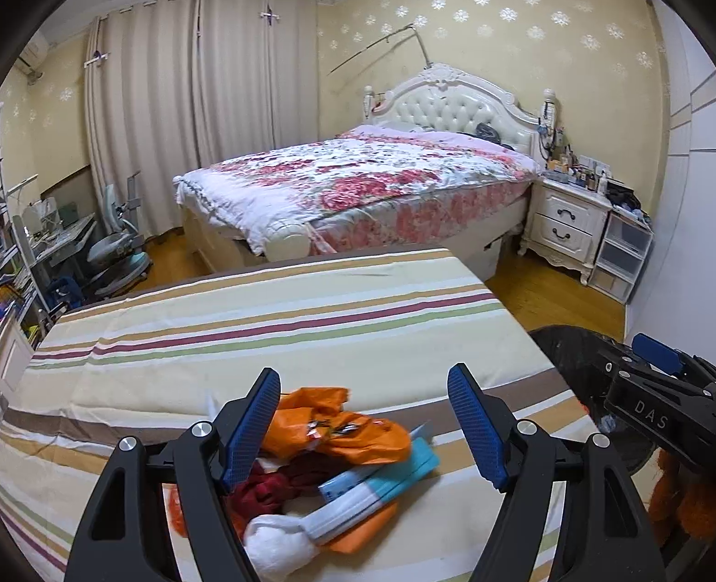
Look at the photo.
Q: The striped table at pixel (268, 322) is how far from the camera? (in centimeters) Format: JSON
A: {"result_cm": 30.2}
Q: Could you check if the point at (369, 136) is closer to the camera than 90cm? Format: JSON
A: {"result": false}
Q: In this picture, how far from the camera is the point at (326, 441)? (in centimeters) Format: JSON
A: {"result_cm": 14.4}
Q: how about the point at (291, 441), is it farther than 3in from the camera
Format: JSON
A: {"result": true}
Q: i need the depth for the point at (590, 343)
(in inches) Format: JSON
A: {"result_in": 13.4}
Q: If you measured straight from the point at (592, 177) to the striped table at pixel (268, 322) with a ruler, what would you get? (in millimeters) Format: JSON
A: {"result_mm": 2086}
